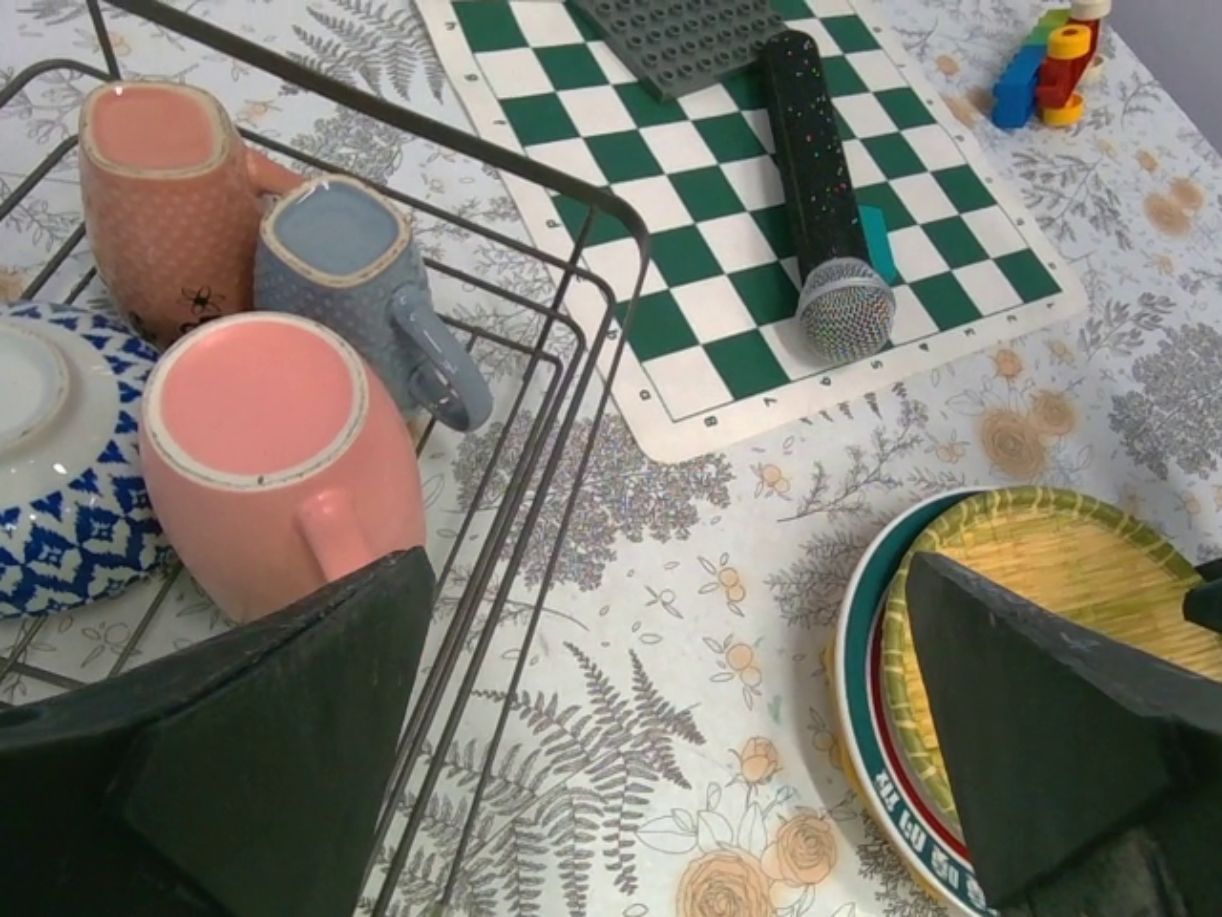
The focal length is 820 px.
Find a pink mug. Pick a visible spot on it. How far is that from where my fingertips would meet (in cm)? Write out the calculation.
Where the fingertips would meet: pixel (662, 571), depth ~ 14.9 cm
Pink mug: pixel (279, 459), depth ~ 21.8 cm
Ahead = object depth - fingertip depth = 21.8 - 14.9 = 6.9 cm
Right of the fingertips ~ -10.3 cm
Down from the fingertips ~ -2.1 cm
Straight-line distance = sqrt(ahead**2 + right**2 + down**2) = sqrt(6.9**2 + (-10.3)**2 + (-2.1)**2) = 12.6 cm
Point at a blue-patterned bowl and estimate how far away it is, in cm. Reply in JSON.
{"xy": [10, 526], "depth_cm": 25.3}
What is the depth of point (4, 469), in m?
0.252
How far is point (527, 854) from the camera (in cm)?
31.0
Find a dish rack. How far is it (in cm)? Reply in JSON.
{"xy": [566, 383], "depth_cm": 39.6}
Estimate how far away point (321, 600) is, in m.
0.114
